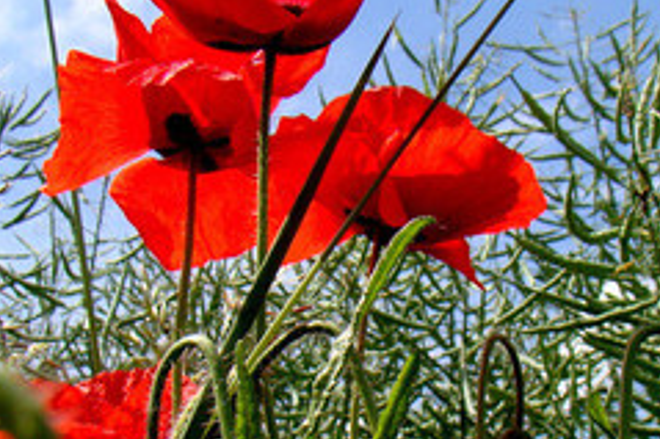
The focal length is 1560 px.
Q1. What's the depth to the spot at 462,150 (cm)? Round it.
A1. That's 32 cm.

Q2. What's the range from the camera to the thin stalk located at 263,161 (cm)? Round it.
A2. The depth is 28 cm.

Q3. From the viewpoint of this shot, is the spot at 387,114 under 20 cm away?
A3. No.

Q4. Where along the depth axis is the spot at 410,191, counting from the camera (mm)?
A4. Around 317 mm.

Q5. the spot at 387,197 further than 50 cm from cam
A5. No.

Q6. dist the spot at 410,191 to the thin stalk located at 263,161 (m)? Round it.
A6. Looks like 0.05 m.

